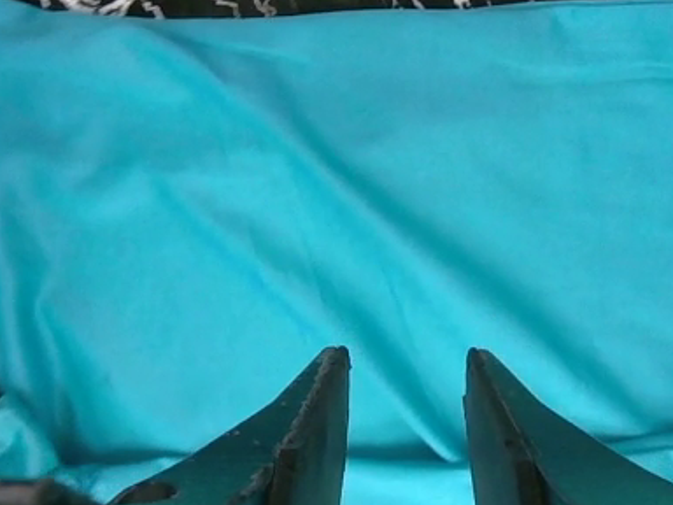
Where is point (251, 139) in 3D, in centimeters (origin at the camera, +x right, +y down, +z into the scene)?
(-3.5, -4.7, 29.6)

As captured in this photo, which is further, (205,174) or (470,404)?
(205,174)

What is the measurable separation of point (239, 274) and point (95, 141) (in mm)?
84

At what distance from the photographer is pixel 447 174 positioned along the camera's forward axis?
11.28 inches

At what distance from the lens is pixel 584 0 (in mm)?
256

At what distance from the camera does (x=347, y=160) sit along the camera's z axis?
29.1 centimetres

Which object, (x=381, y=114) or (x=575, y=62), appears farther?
(x=381, y=114)

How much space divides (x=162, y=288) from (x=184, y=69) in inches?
3.95

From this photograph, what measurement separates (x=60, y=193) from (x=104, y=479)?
0.140 m

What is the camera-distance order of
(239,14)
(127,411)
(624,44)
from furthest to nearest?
(127,411)
(239,14)
(624,44)

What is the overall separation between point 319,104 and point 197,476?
22.5cm

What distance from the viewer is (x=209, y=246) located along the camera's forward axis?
316 mm

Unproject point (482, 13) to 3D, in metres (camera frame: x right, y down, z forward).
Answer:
(0.058, -0.094, 0.269)

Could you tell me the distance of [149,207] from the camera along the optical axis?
0.316m

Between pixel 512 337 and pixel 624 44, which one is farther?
pixel 512 337

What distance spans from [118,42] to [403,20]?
119 mm

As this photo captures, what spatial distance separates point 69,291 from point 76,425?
2.79 inches

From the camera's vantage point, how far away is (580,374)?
0.293 metres

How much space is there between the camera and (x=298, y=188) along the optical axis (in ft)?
0.974

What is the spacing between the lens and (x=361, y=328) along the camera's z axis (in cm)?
30.7

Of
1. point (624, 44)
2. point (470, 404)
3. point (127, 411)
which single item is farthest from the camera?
point (127, 411)

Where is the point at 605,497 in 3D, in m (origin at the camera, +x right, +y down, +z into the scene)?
(0.028, 0.025, 0.068)

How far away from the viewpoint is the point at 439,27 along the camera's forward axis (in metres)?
0.274
